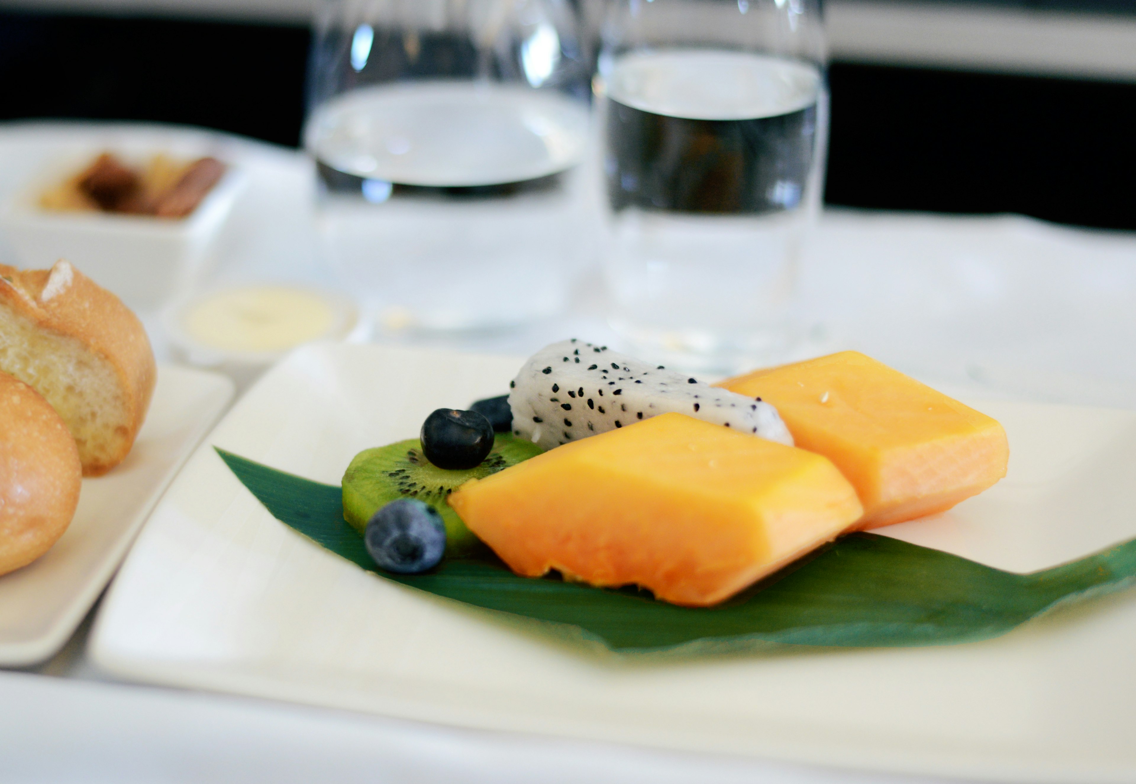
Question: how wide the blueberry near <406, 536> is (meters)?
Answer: 0.014 m

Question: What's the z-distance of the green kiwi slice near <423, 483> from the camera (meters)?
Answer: 0.269 m

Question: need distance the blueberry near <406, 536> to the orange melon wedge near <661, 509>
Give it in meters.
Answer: 0.043 m

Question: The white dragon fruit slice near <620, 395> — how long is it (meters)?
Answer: 0.051 m

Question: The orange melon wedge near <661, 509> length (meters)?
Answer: 0.068 m

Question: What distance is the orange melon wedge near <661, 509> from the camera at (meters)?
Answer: 0.244 m

